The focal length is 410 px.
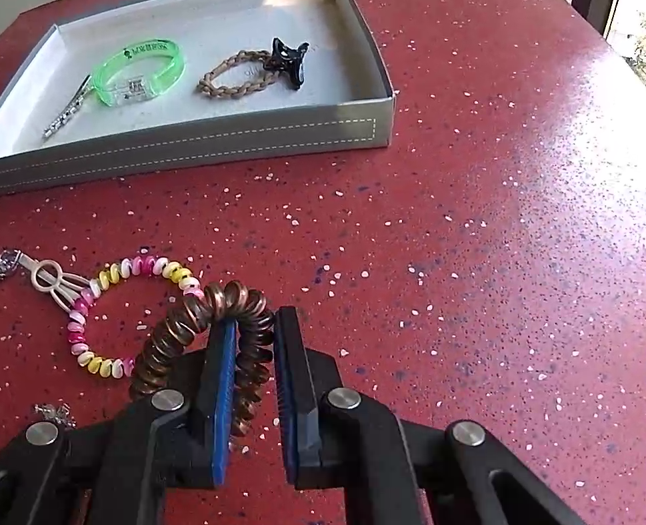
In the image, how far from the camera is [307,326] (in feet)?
0.598

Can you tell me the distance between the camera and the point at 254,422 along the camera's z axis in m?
0.161

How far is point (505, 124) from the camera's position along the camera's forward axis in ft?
0.796

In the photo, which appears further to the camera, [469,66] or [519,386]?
[469,66]

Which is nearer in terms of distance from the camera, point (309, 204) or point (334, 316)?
point (334, 316)

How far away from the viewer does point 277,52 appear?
0.247 meters

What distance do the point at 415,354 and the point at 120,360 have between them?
5.16 inches

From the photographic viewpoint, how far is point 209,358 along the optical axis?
8.8cm

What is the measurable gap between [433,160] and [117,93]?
22.2 cm

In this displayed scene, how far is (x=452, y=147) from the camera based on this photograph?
0.764 ft

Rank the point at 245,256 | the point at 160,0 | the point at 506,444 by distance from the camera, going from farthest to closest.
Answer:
the point at 160,0, the point at 245,256, the point at 506,444

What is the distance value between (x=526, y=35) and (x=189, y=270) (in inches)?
13.69

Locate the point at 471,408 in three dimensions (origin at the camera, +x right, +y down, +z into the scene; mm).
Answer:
(65, 63, 161)

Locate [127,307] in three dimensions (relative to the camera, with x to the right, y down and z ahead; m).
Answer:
(-0.095, 0.024, 0.186)

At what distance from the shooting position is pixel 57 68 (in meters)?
0.301

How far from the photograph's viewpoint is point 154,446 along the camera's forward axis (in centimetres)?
6.1

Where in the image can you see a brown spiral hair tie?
(196, 336)

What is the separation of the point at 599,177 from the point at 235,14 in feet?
1.078
